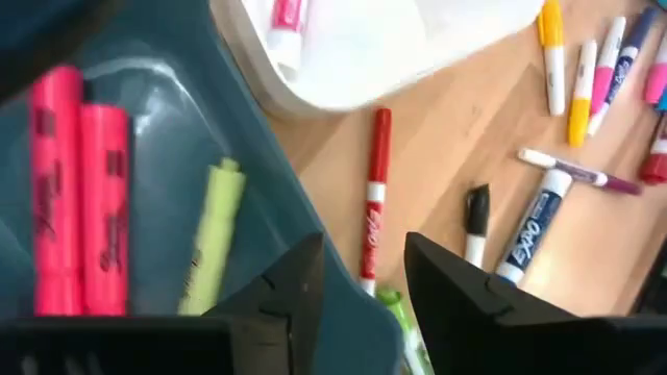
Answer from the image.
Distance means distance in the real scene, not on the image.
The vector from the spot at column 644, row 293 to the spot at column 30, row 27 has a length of 19.0 inches.
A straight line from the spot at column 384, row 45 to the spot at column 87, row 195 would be 7.1 inches long.
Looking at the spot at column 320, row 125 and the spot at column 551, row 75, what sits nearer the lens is the spot at column 320, row 125.
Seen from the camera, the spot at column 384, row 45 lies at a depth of 8.4 inches.
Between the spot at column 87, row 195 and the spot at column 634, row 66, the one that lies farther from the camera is the spot at column 634, row 66.
